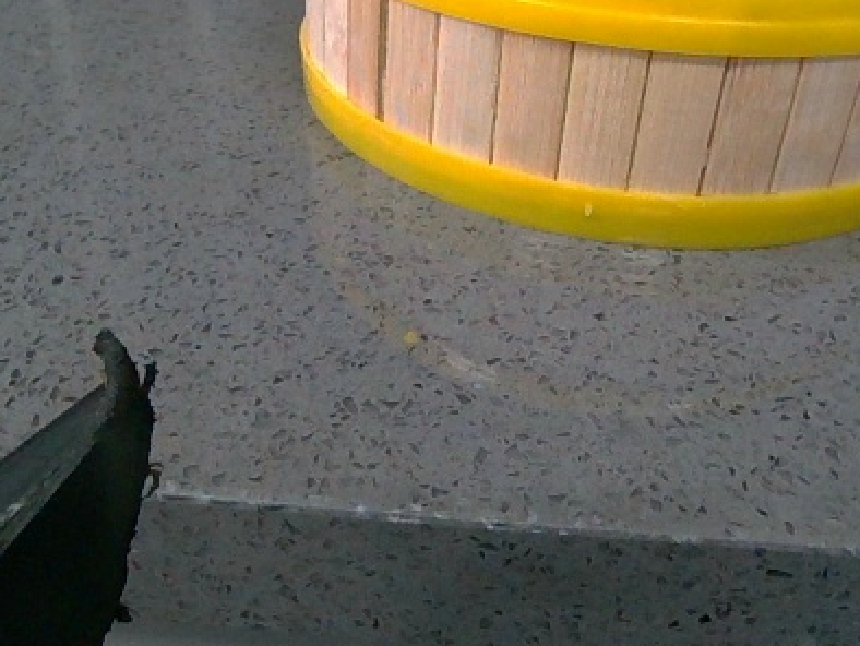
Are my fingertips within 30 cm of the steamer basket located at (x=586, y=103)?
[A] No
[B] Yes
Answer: B
